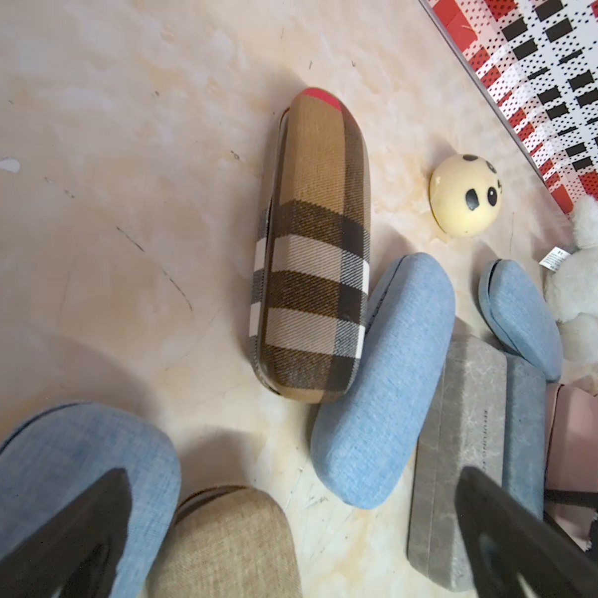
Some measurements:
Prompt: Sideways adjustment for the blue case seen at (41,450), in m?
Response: 0.074 to the left

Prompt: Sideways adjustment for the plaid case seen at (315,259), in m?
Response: 0.012 to the right

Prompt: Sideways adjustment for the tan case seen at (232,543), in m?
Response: 0.022 to the left

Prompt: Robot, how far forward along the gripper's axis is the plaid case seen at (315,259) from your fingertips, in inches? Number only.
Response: 3.4

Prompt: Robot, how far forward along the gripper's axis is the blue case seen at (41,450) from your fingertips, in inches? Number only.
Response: 0.3

